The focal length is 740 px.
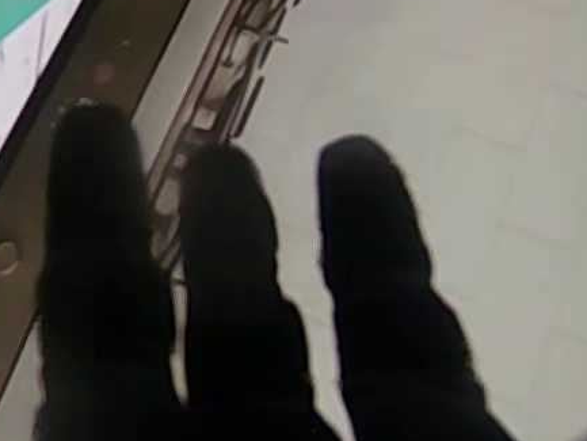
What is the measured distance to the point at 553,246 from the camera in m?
0.643

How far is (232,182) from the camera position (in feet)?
0.402

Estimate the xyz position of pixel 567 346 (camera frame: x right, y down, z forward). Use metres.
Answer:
(0.202, 0.094, 0.613)

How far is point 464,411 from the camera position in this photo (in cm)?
10.0

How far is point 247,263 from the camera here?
0.370ft

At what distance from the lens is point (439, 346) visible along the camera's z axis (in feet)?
0.350

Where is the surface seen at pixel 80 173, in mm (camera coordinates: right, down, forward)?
(-33, -7, 109)

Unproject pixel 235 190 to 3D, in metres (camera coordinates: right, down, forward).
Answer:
(-0.010, -0.005, 0.121)

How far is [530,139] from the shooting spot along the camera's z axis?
67.7 centimetres

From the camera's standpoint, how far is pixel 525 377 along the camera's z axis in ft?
1.970

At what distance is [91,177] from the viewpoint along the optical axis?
0.356ft

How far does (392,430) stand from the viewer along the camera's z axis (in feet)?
0.318
